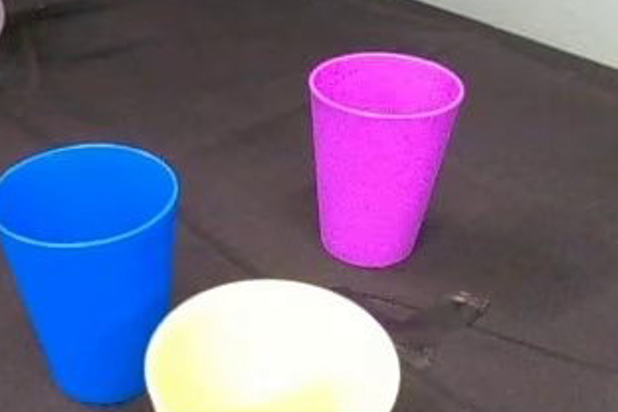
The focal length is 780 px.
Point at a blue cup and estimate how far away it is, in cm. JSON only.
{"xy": [80, 212], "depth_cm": 29.8}
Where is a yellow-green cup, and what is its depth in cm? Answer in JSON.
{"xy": [274, 377], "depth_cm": 22.9}
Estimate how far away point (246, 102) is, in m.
0.49
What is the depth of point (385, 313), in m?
0.33
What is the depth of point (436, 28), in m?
0.58
